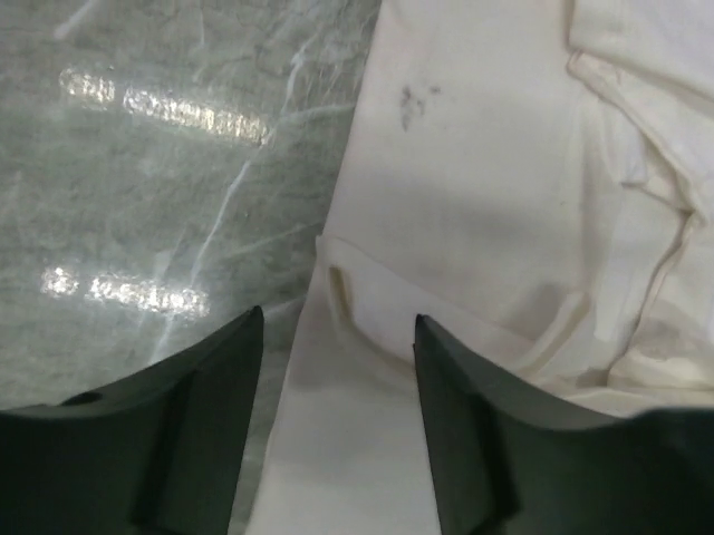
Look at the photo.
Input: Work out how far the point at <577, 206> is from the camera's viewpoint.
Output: 20.2 cm
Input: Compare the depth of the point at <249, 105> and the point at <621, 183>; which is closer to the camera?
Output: the point at <249, 105>
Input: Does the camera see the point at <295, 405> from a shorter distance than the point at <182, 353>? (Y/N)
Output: N
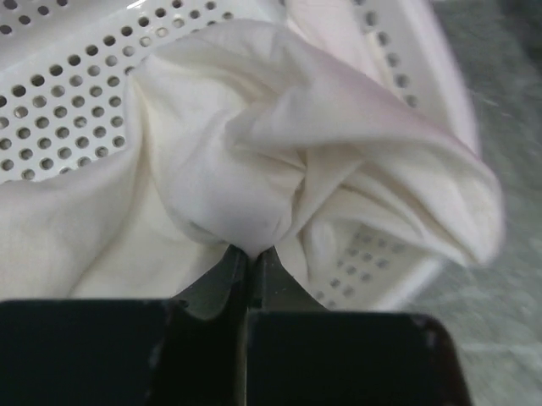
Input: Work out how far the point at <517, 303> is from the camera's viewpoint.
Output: 27.3 cm
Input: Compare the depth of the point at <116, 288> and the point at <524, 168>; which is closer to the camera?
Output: the point at <116, 288>
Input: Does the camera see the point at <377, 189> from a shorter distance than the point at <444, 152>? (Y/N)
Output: N
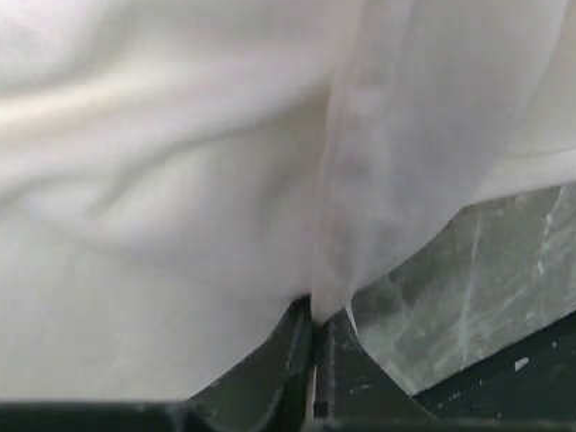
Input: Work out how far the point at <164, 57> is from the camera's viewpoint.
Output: 12.2 cm
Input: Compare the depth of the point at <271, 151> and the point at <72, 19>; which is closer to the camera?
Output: the point at <72, 19>
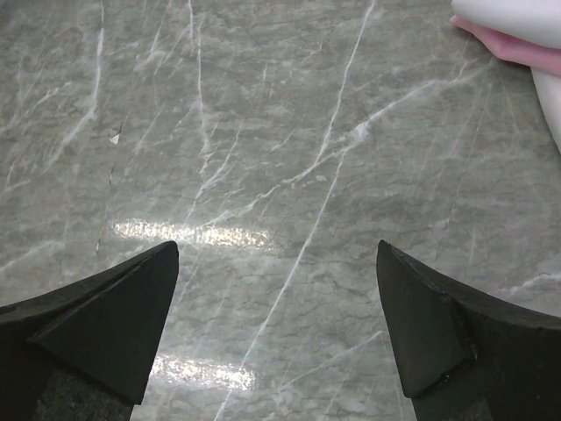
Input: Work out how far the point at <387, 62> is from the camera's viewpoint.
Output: 31.2 cm
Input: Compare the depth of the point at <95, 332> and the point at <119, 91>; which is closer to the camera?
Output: the point at <95, 332>
